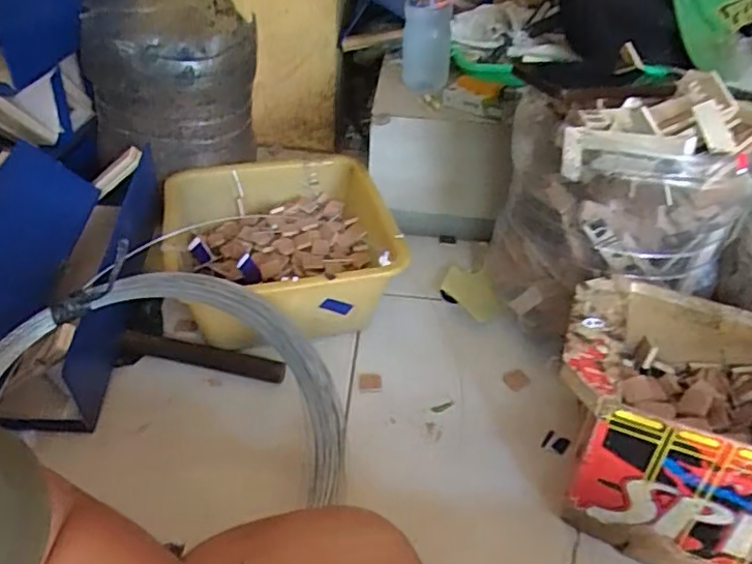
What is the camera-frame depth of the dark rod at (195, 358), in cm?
69.4
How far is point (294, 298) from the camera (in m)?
0.688
